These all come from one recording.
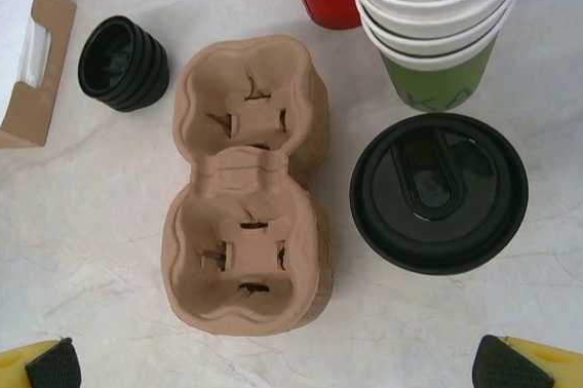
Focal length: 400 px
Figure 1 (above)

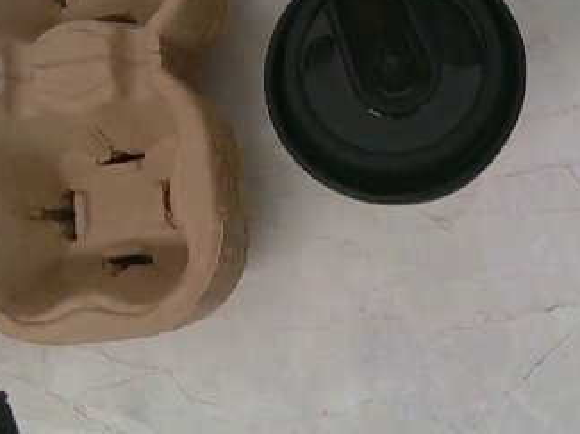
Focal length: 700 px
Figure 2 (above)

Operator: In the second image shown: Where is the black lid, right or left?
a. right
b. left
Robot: a
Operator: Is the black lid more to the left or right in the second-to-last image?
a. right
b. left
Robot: a
